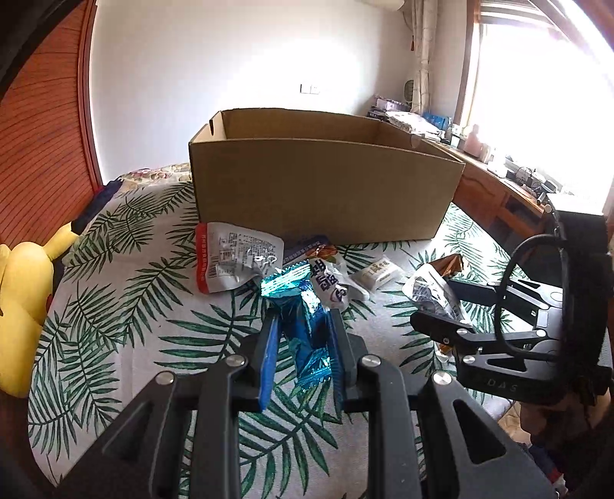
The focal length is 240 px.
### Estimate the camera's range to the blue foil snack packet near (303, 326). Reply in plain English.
Maybe 11.3 centimetres.

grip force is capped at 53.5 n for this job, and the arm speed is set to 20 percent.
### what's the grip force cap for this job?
the grip force is capped at 53.5 n.

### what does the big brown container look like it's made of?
cardboard

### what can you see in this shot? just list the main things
box, wrappers, leaf-print cloth, yellow plush-looking thing, gripper arms, window, cluttered desk

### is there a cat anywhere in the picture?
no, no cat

